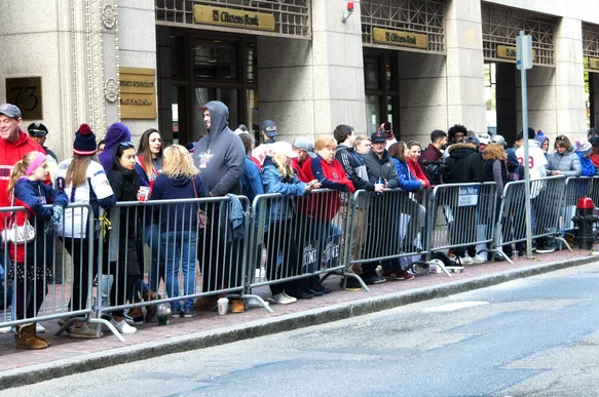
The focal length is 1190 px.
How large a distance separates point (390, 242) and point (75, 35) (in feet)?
16.1

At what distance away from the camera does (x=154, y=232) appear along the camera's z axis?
10.4 m

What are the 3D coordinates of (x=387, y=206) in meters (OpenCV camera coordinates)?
(1.01, 0.09, 13.61)

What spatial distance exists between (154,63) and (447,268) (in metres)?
4.96

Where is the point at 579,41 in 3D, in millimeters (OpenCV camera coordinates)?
(7061, -3957, 29842)

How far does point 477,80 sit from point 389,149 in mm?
10852

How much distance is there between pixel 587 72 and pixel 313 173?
2123 cm

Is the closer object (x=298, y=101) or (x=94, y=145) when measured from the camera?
(x=94, y=145)

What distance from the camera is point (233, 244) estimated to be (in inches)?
441

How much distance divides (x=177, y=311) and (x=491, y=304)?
327 centimetres

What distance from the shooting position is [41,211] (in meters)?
9.13

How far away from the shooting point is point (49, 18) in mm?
15049

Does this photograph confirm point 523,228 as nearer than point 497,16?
Yes

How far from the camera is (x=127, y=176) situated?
1049cm

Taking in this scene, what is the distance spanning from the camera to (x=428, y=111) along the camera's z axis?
968 inches

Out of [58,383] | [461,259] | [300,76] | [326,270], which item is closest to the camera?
[58,383]

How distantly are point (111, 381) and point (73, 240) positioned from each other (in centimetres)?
160

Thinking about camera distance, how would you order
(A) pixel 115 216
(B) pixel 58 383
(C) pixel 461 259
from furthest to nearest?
(C) pixel 461 259
(A) pixel 115 216
(B) pixel 58 383

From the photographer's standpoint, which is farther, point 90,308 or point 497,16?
point 497,16

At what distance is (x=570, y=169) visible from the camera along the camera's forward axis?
727 inches

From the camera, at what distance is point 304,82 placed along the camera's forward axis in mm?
20376

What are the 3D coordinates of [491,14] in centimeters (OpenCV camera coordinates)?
(429, -411, 2647)

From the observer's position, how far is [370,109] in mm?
25578
